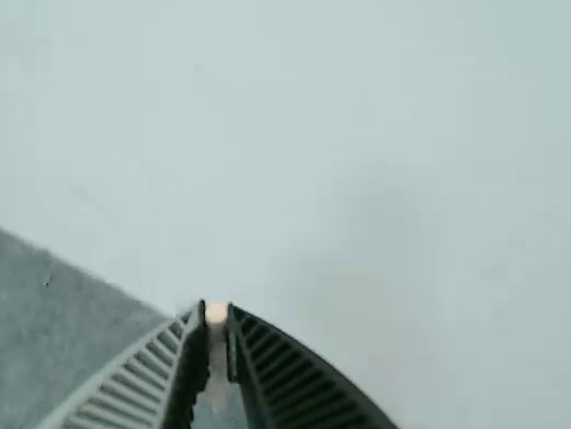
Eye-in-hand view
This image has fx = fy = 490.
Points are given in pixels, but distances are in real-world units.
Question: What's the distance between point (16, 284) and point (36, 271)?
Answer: 0.017 metres.

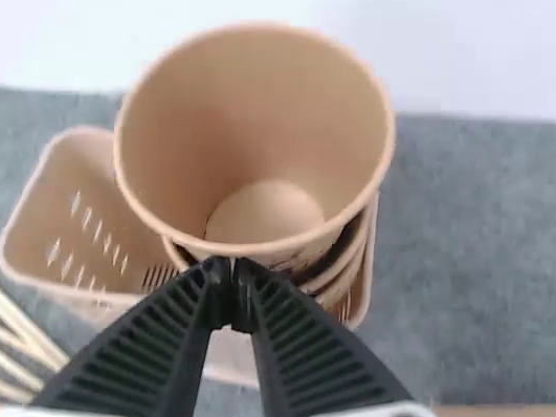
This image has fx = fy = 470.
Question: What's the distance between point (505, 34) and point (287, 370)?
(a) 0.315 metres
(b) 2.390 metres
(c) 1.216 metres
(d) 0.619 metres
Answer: (a) 0.315 metres

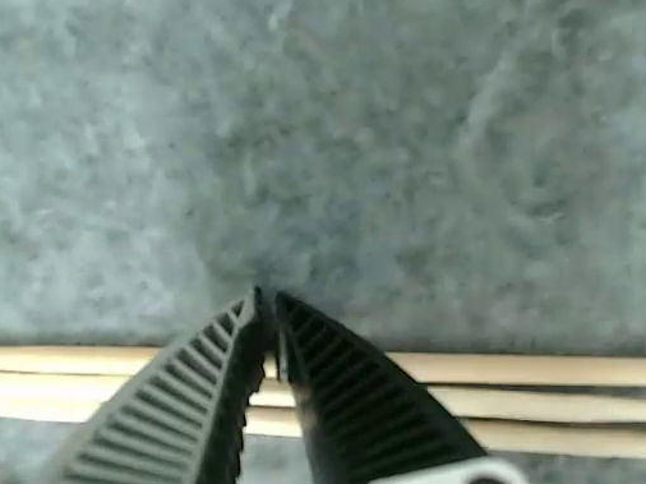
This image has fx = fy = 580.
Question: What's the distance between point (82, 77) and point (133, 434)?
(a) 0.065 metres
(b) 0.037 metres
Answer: (a) 0.065 metres

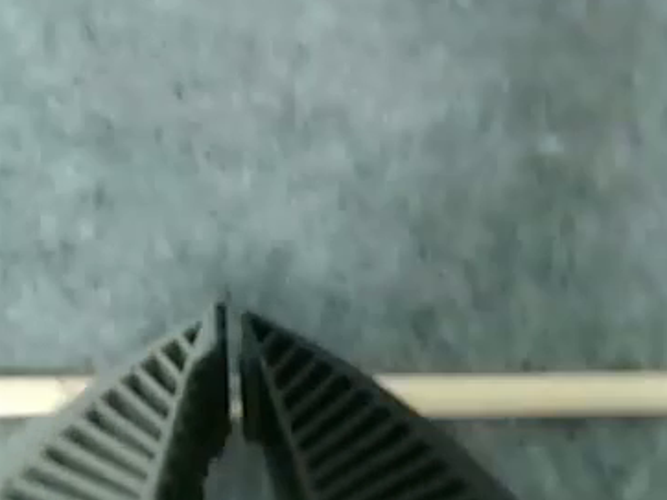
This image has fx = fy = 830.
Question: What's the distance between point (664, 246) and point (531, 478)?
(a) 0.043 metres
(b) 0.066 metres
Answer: (a) 0.043 metres

